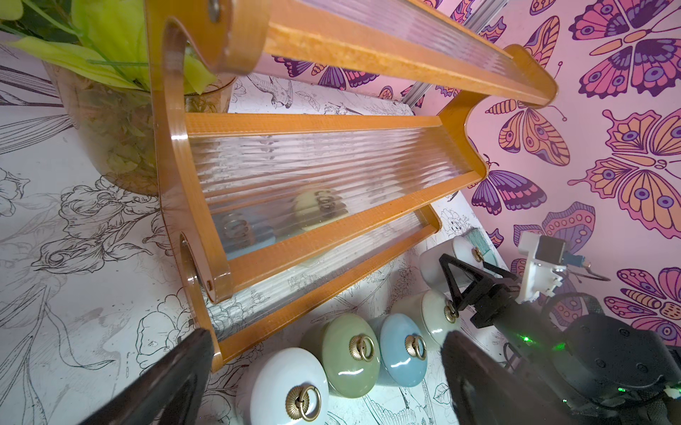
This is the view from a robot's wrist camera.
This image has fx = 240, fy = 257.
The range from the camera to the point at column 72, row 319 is 9 in.
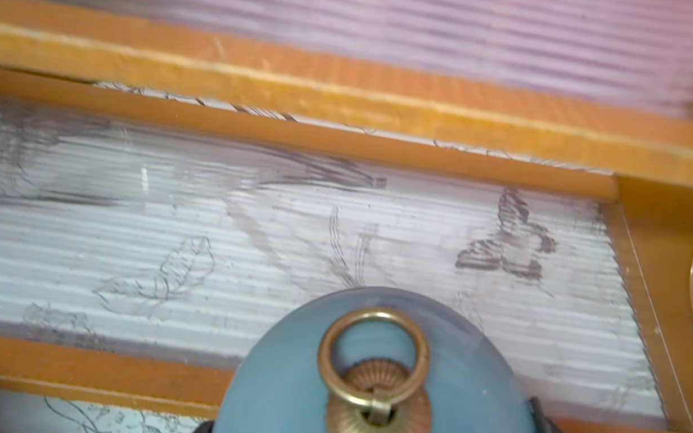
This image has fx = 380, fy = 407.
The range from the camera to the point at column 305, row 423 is 3 in.
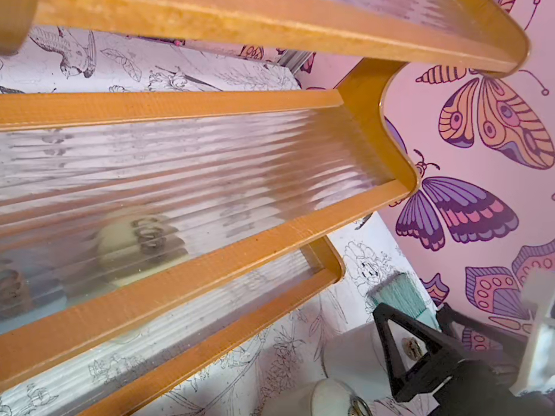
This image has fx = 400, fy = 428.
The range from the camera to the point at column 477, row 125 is 29 in.
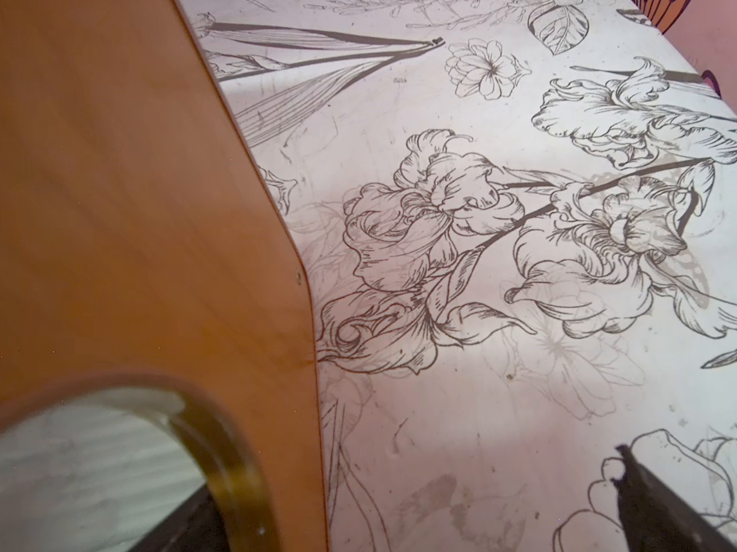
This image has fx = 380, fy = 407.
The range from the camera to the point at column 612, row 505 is 5 in.
